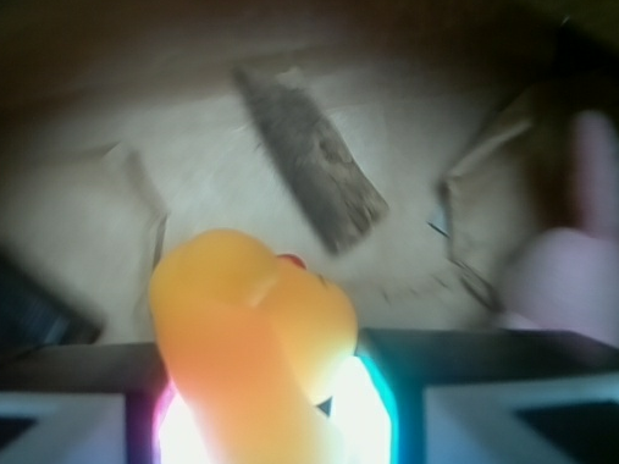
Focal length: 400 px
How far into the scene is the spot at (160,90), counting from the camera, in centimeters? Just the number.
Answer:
13.1
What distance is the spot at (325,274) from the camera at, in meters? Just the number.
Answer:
0.141
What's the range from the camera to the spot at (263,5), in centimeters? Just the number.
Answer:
11.6
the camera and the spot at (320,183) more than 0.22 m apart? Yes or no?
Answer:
no
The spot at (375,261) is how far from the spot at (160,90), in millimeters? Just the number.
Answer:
94
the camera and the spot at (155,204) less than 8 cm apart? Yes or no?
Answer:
no
